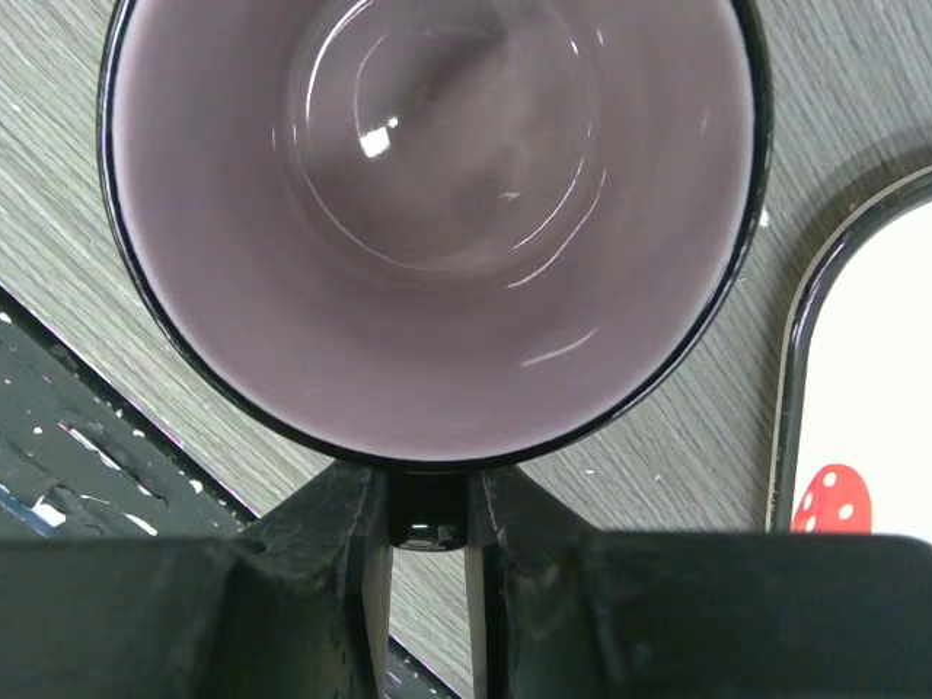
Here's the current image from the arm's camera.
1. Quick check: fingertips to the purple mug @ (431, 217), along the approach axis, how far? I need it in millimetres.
Something like 55 millimetres.
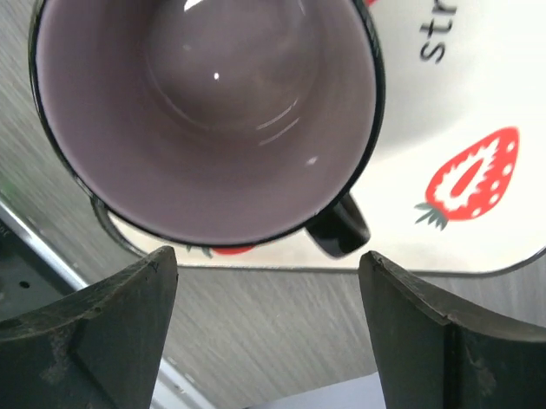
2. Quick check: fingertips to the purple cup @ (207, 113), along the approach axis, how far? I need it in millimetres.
Something like 70 millimetres.
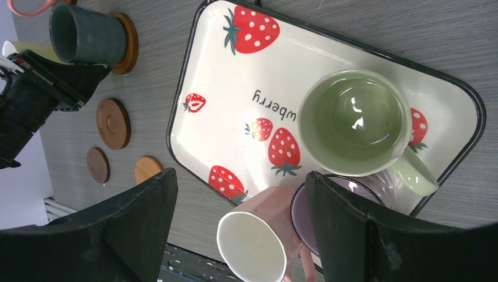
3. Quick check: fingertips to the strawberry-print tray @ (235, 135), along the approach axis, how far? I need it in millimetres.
Something like 169 millimetres.
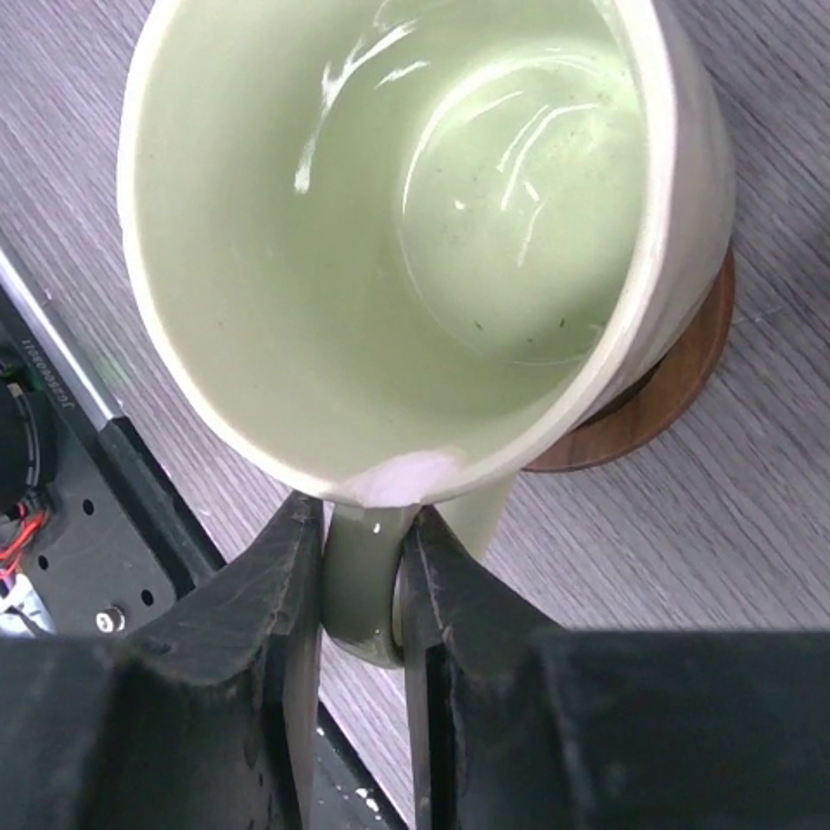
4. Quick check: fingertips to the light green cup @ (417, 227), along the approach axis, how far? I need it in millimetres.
Something like 63 millimetres.
